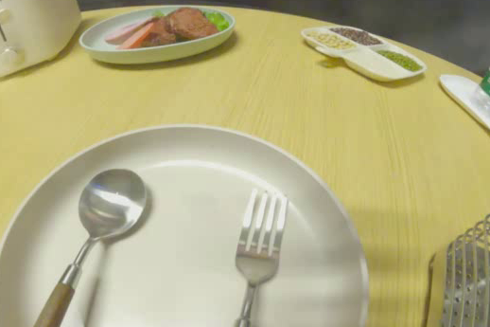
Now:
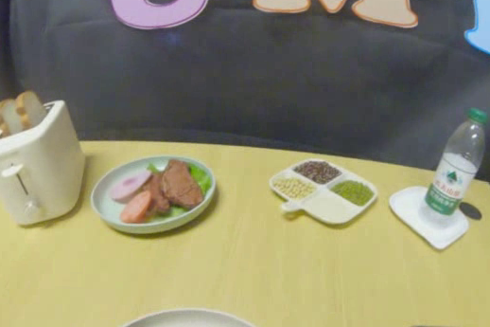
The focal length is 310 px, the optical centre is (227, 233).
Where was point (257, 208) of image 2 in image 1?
[287, 50]
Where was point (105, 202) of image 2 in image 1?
[97, 42]
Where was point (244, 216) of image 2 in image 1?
[270, 56]
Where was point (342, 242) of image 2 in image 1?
[392, 99]
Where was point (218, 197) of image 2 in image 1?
[237, 38]
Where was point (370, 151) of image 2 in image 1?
[412, 40]
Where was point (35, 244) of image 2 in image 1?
[11, 90]
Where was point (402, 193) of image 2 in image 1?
[452, 78]
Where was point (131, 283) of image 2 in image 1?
[116, 115]
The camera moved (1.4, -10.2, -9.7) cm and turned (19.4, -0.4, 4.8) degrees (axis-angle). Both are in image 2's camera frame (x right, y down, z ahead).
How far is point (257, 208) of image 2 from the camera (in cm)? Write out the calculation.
Match in image 1: (287, 50)
Lens distortion: too large to triangulate
Depth: about 50.4 cm
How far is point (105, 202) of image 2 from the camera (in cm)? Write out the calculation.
Match in image 1: (97, 42)
Lens distortion: too large to triangulate
Depth: about 51.8 cm
